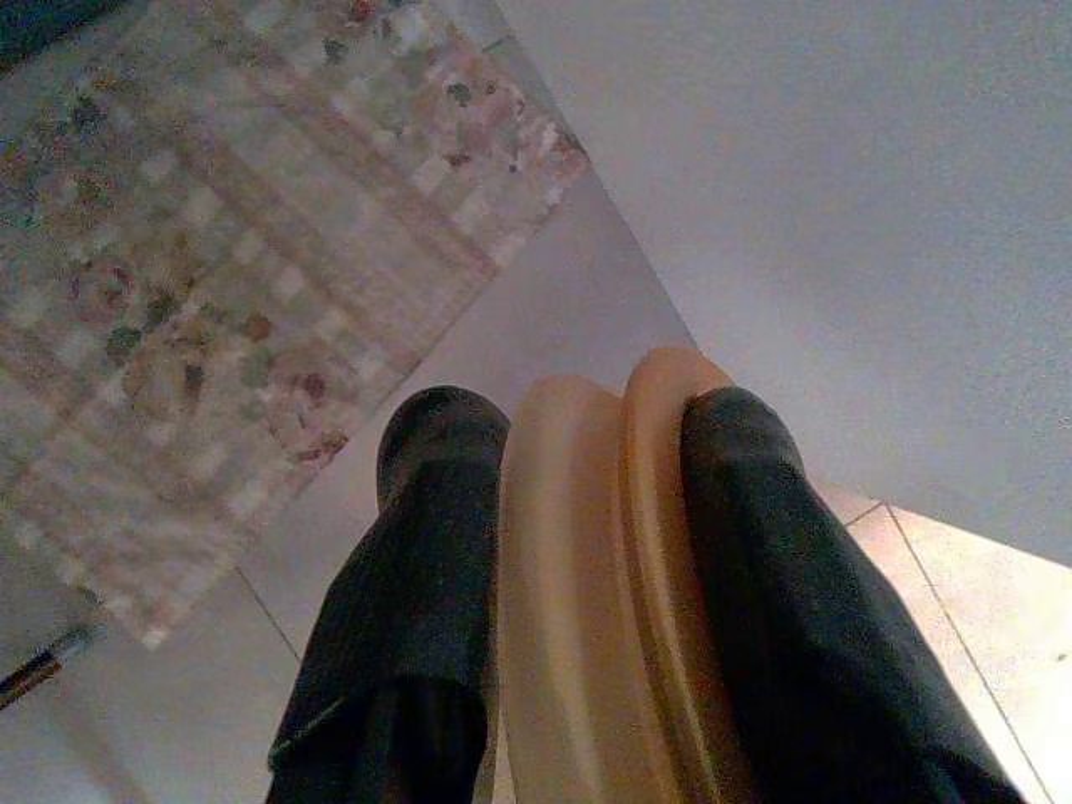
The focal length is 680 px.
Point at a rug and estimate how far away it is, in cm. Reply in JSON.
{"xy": [273, 193], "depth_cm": 61.7}
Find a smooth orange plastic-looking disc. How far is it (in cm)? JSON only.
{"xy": [675, 662], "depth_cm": 6.0}
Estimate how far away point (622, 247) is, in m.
0.643
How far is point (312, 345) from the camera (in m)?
0.637
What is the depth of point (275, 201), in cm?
61.8
